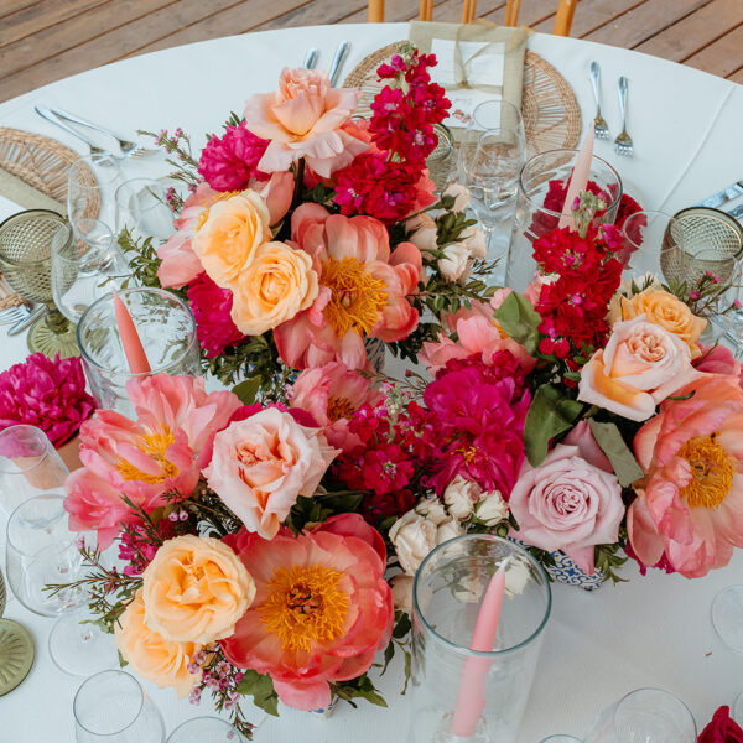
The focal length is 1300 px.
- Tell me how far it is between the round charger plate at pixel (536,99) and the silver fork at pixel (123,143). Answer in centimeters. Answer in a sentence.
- Measured in 3D, the distance from the round charger plate at pixel (536,99) to the silver fork at pixel (123,143) is 58 cm.
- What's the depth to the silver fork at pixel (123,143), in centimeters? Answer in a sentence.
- The silver fork at pixel (123,143) is at a depth of 179 cm.
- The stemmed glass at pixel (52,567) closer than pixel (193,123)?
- Yes
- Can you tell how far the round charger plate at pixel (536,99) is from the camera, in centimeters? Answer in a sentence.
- Measured from the camera, the round charger plate at pixel (536,99) is 185 cm away.
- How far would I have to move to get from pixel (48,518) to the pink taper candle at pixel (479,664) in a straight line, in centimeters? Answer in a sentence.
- A string stretched from pixel (48,518) to the pink taper candle at pixel (479,664) would measure 51 cm.
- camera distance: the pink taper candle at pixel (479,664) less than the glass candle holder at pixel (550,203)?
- Yes
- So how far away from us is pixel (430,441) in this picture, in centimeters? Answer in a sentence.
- Relative to the camera, pixel (430,441) sits at a depth of 119 cm.
